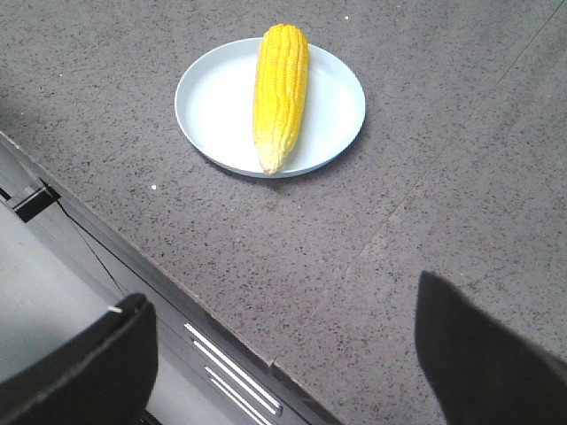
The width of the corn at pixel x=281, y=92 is 5 cm.
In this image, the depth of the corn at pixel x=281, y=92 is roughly 39 cm.
